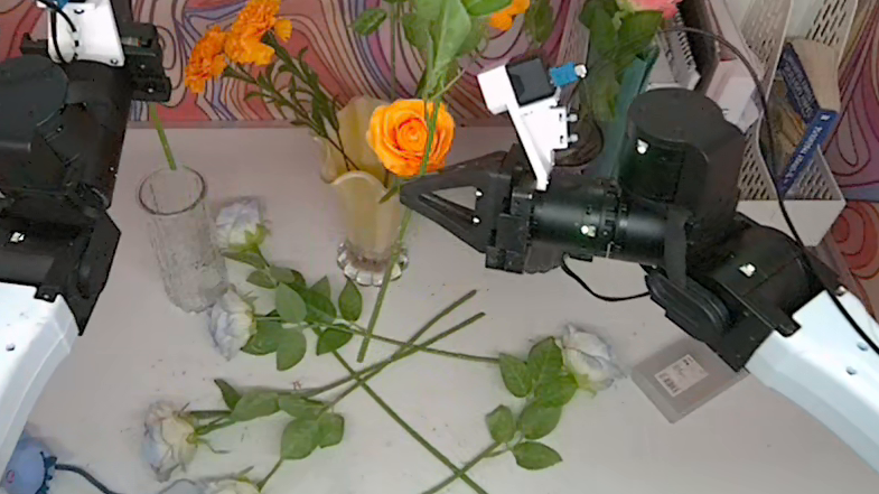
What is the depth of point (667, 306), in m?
0.526
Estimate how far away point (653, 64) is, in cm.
86.9
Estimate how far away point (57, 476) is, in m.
0.880
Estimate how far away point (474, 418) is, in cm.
93.5
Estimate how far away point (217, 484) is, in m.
0.844
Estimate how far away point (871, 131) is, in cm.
106.7
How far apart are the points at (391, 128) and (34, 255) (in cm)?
29.1
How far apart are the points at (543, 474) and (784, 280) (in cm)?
47.5
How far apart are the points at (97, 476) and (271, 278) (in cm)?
29.6
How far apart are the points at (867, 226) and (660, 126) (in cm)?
74.9
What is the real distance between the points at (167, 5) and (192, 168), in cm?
30.8
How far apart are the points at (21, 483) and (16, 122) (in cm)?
51.4
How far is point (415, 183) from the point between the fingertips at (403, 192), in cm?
1.6
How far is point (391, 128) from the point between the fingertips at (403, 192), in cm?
6.7
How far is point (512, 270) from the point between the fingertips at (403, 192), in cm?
10.9
